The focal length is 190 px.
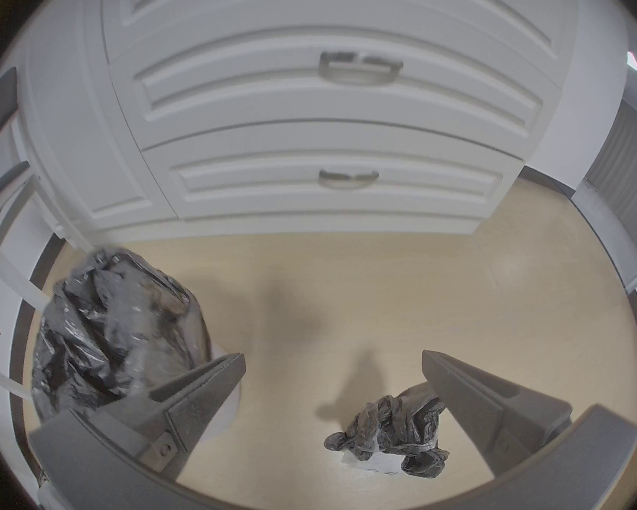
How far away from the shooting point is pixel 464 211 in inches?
15.32

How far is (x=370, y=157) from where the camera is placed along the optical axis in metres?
0.305

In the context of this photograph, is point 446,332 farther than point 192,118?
Yes

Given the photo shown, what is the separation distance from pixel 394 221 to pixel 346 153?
215mm

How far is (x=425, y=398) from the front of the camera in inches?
5.18

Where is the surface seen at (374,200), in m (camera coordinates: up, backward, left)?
(0.114, -0.383, -0.117)

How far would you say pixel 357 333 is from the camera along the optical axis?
0.330 m

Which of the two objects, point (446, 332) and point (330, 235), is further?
point (330, 235)

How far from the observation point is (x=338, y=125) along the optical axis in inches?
10.30

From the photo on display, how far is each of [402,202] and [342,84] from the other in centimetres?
25.9

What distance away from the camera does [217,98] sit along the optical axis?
21.7cm

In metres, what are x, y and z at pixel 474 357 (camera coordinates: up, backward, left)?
(-0.205, -0.278, -0.309)

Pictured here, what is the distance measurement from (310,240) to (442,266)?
330 mm

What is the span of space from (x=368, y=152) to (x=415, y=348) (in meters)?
0.362

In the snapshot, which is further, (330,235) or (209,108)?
(330,235)

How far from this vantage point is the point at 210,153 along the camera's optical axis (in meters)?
0.290

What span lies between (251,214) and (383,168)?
0.295 metres

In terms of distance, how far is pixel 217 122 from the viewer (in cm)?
24.7

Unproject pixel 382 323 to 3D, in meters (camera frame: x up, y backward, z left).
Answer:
(-0.131, -0.338, -0.121)

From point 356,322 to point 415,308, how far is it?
12.8cm

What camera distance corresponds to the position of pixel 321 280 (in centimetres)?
39.8
